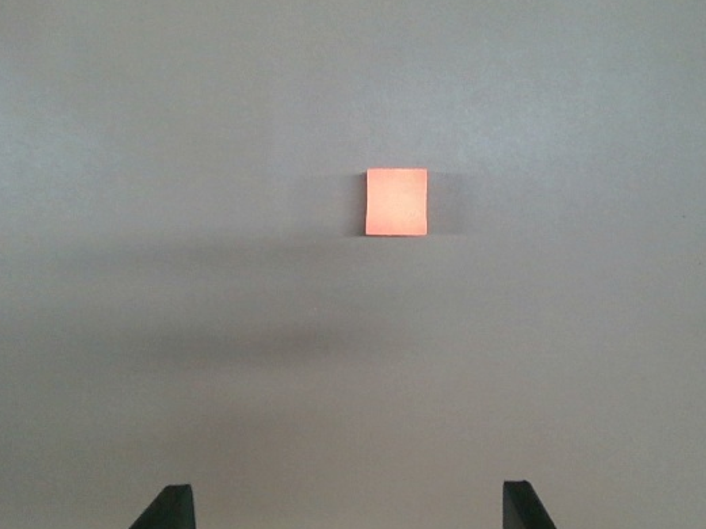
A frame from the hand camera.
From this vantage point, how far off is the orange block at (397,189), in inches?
20.3 inches
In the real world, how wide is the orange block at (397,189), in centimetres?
5.7 centimetres
